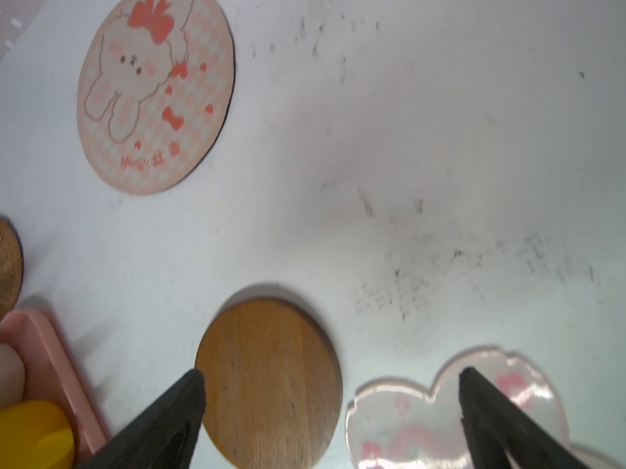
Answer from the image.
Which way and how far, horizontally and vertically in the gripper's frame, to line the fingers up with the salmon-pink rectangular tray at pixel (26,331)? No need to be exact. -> left 30 cm, down 11 cm
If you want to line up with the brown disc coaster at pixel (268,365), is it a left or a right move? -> left
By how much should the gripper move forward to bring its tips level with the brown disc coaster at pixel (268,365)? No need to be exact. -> approx. 6 cm
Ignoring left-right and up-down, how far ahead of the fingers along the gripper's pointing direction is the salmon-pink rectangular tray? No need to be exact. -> approx. 13 cm
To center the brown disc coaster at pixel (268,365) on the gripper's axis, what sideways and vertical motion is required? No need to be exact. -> left 4 cm, down 7 cm
